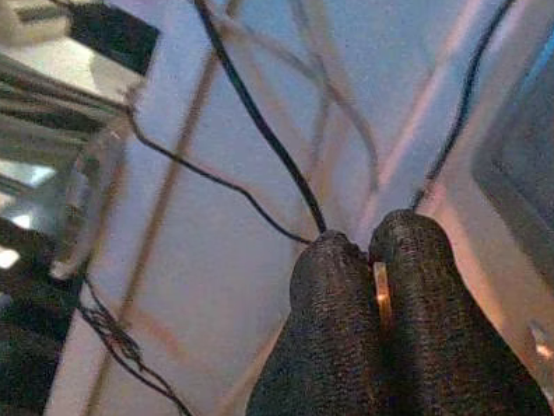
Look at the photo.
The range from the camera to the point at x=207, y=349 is 55.8 cm.
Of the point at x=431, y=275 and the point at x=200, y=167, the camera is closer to the point at x=431, y=275.
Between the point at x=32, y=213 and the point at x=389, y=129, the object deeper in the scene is the point at x=32, y=213.
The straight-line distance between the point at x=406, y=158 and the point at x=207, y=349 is 26.9 cm.
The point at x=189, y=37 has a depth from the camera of 40.1 cm.
